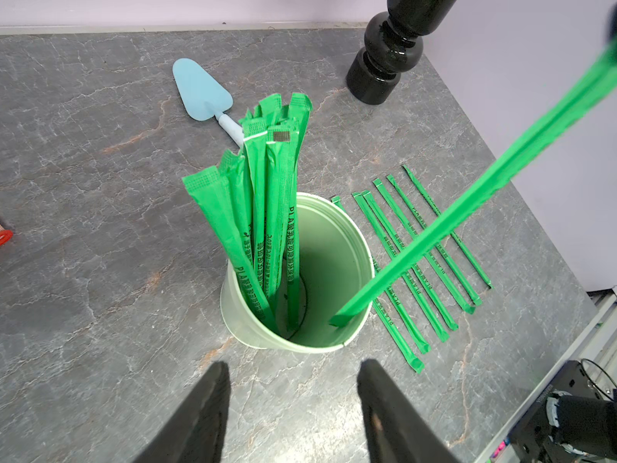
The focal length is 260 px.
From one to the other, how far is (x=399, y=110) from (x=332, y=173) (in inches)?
9.18

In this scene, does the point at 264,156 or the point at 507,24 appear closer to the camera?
the point at 264,156

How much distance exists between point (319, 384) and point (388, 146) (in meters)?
0.383

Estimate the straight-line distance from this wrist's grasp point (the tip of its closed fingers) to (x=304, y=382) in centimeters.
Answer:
23.3

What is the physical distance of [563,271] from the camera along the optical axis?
0.532 m

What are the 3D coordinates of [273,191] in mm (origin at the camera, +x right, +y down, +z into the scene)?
(-18, -19, 133)

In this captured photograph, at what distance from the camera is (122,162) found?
0.309 m

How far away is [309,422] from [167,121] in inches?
15.71

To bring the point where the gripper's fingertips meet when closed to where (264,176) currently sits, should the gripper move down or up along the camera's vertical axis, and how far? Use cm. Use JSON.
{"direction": "up", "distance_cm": 7.6}

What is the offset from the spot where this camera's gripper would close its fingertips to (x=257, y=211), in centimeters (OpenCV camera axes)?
(-2.0, -5.9, 3.9)

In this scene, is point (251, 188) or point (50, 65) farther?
point (50, 65)

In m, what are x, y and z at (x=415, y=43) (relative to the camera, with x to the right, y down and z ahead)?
(0.175, -0.292, 0.442)

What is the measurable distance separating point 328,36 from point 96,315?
23.71 inches

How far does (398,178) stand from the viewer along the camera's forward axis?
465 mm

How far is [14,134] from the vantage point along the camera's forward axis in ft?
0.907

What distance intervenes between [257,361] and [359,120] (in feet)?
1.340

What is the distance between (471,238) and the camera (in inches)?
18.77

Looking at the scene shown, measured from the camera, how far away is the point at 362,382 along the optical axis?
97mm

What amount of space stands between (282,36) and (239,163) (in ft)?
1.598

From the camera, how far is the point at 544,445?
36.9cm

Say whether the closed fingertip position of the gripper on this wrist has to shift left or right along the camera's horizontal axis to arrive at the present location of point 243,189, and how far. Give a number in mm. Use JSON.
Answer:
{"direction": "left", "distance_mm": 26}

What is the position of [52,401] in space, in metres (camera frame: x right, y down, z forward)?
(-0.230, 0.143, 0.218)

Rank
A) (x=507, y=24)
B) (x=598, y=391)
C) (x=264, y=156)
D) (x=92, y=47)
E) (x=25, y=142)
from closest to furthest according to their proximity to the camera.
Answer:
1. (x=264, y=156)
2. (x=25, y=142)
3. (x=92, y=47)
4. (x=598, y=391)
5. (x=507, y=24)

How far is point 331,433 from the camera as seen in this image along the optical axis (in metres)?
0.292

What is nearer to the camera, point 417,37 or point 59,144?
point 59,144

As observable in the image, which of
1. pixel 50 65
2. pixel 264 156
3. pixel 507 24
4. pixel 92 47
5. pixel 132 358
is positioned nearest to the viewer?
pixel 264 156

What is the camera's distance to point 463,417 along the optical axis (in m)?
0.356
